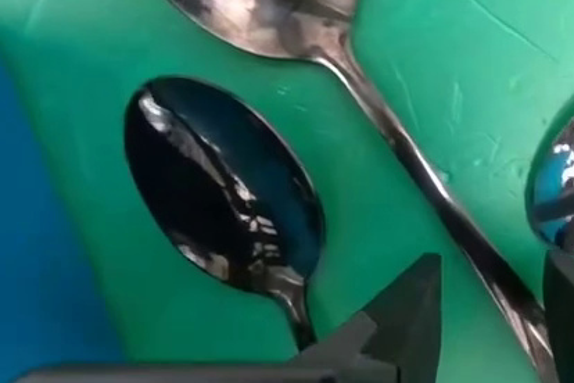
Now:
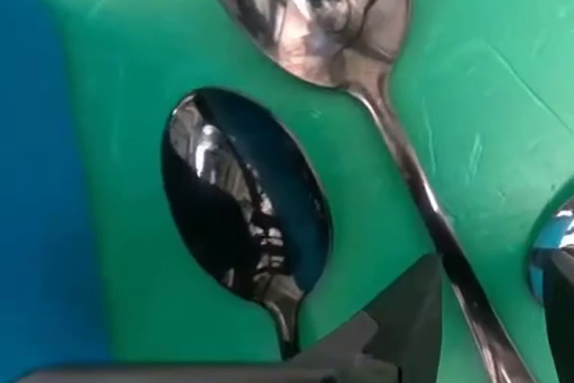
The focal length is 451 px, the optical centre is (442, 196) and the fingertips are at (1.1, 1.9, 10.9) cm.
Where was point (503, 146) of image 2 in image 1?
[484, 88]
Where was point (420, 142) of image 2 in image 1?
[397, 100]
